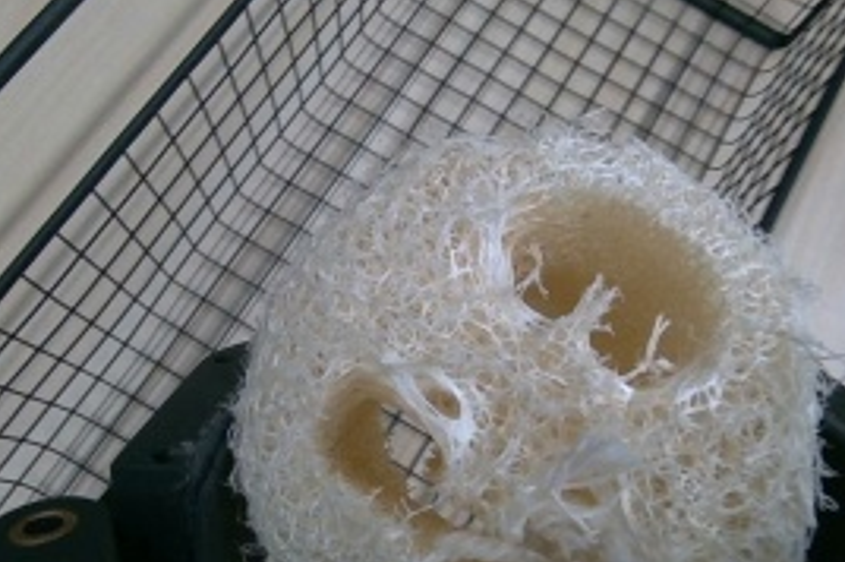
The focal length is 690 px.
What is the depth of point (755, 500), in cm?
6.4
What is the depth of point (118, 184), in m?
0.241
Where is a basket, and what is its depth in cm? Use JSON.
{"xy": [367, 58], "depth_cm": 26.4}
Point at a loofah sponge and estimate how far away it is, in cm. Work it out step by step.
Position in the image: (528, 408)
Opposite edges: (252, 351), (819, 474)
Apparent span = √((819 − 252)² + (474 − 351)²) = 580 px
Actual span ≈ 5.9 cm
Distance = focal length × actual span / apparent span = 690 × 5.9 / 580 = 7.0 cm
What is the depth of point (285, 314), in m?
0.070
